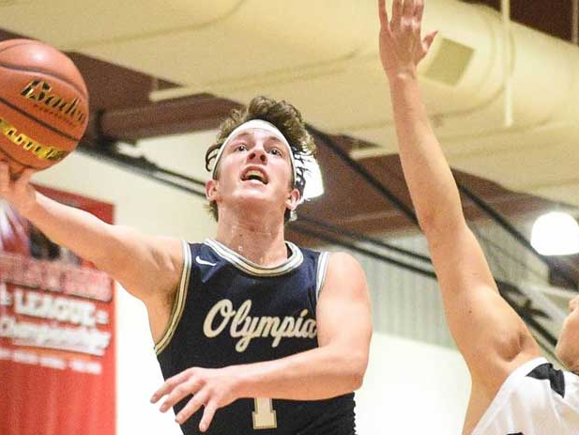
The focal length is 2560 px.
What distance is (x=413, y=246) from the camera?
25.0 meters

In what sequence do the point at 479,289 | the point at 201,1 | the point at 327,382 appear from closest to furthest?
the point at 479,289
the point at 327,382
the point at 201,1

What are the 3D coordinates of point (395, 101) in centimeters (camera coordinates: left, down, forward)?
(-23, -25, 562)

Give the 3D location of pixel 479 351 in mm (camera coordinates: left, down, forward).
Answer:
(-402, 283, 5390)

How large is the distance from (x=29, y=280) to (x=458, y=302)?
12.6 meters

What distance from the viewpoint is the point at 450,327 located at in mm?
5441

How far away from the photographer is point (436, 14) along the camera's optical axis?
14.3 meters

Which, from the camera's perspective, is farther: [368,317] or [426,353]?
[426,353]

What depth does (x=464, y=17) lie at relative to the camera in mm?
14780

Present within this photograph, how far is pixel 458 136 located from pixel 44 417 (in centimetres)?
393

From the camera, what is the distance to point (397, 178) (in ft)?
68.2

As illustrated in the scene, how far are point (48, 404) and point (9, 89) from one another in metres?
11.1

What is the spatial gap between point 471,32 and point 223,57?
2.00 metres

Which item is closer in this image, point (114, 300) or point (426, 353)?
point (114, 300)

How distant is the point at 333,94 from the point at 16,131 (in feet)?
25.6

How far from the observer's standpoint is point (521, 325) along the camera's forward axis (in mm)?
5485

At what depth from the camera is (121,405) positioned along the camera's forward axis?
760 inches

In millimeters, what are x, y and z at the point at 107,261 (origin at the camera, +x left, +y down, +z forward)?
(516, 125, 7245)

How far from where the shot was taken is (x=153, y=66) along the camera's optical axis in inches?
530

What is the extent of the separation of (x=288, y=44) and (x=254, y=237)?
5.42 m

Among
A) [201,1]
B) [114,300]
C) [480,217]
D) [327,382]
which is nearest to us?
[327,382]

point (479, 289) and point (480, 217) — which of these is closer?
point (479, 289)

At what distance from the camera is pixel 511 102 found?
15.2 meters
